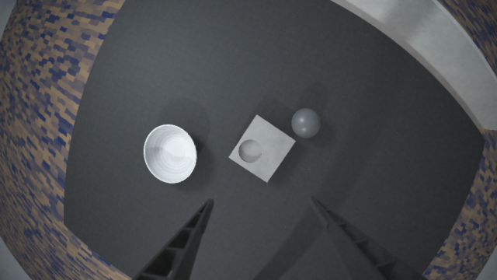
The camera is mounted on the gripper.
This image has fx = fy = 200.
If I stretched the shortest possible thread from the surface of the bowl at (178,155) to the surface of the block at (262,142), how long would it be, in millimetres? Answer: About 72 mm.
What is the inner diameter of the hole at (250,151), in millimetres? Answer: About 52 mm.
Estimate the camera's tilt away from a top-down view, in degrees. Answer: About 6°.
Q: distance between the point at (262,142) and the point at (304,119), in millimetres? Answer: About 103 mm.
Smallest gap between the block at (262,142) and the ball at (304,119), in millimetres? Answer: About 13 mm.
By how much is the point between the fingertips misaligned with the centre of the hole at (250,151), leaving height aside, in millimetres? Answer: About 21 mm.
